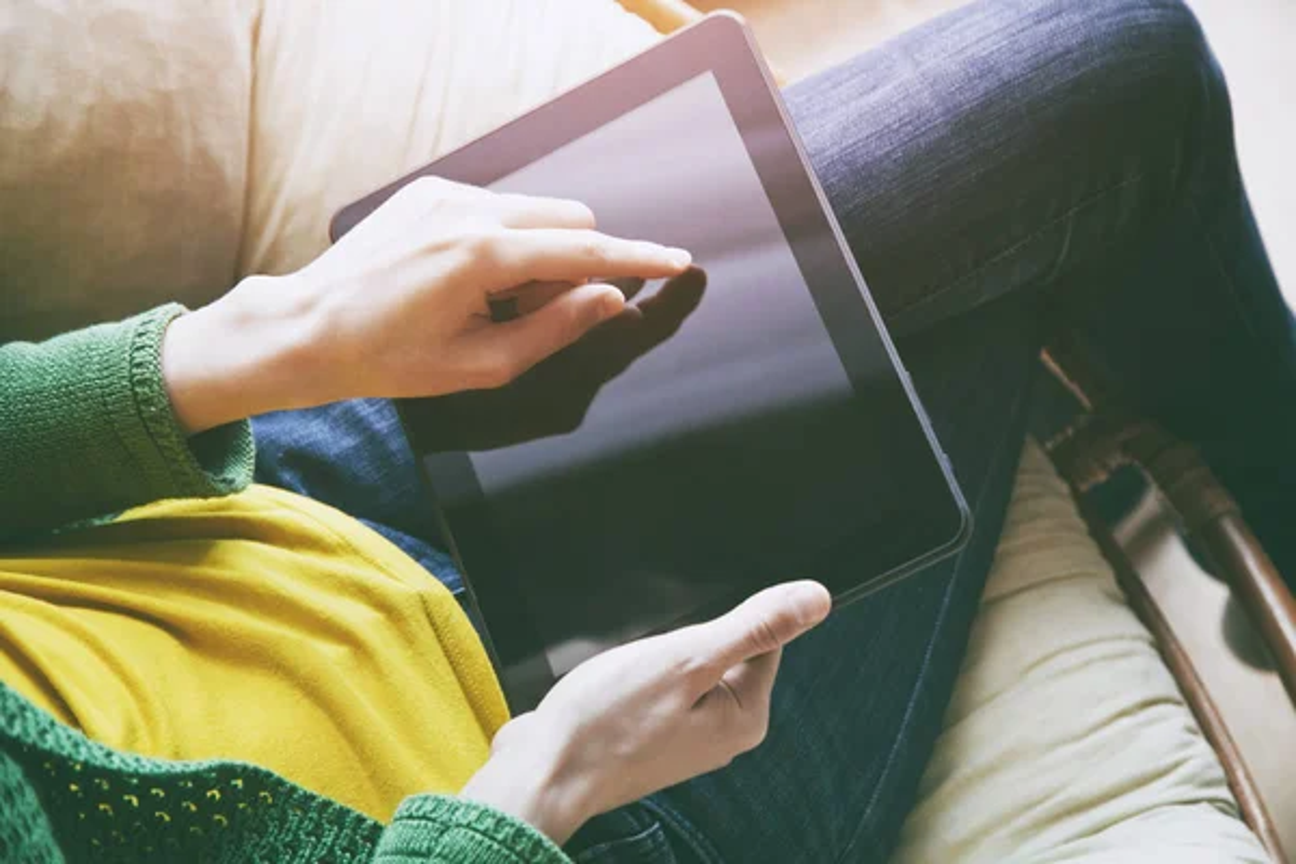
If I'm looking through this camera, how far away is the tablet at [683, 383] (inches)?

24.5 in

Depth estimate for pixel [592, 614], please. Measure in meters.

0.627 m

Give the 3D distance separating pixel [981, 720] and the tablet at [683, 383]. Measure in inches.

9.7 in

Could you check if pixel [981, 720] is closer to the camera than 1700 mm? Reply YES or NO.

YES

